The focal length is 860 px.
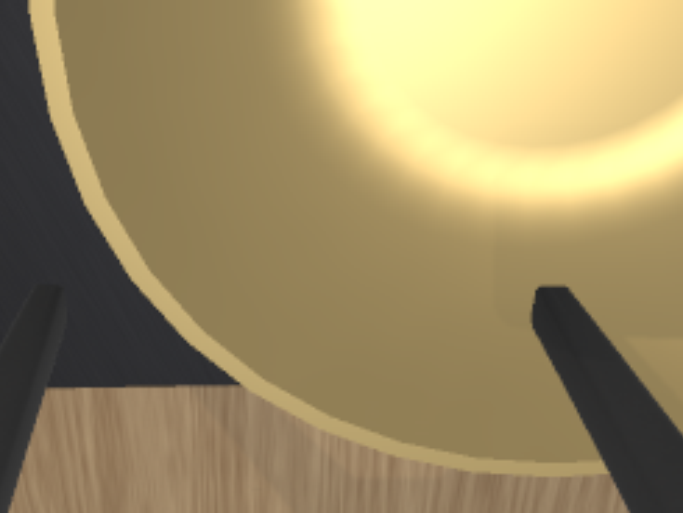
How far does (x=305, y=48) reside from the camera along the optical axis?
0.442 ft

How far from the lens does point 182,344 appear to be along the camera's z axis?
16.9cm

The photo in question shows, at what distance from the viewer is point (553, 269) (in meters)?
0.15

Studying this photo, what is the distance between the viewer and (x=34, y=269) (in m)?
0.16

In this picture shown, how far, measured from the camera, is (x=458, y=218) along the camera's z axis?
152 mm

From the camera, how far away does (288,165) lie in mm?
138
